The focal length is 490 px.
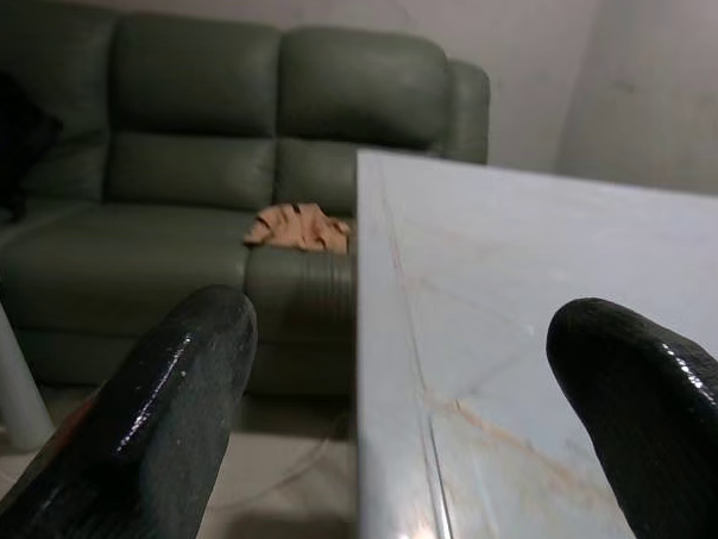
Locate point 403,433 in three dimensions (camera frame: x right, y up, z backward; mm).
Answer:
(21, -77, -224)

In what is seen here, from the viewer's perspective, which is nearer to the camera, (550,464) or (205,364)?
(205,364)

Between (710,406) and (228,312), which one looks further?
(228,312)

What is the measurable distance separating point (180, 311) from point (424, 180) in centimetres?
66.0

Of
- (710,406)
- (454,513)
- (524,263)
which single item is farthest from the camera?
(524,263)

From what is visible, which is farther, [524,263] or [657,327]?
[524,263]

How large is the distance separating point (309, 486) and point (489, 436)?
2.763 ft

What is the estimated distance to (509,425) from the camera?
0.785ft

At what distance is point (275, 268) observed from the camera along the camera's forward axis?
0.983 metres

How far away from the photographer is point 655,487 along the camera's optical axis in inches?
2.74

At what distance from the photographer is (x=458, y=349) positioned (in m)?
0.297

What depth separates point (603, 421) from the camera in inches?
3.27

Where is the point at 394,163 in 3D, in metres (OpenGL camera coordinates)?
(0.055, 0.164, -0.748)

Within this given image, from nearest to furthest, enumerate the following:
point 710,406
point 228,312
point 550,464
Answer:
point 710,406
point 228,312
point 550,464

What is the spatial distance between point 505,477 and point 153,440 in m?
0.187

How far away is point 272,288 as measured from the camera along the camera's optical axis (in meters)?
0.969

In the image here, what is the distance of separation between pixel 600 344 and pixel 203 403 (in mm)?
68

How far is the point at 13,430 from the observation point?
940 millimetres

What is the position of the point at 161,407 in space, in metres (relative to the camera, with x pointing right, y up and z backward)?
(-0.026, -0.018, -0.063)

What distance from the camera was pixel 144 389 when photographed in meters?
0.064

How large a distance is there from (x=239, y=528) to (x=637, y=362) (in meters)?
0.955

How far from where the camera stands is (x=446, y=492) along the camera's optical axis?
19.7 centimetres
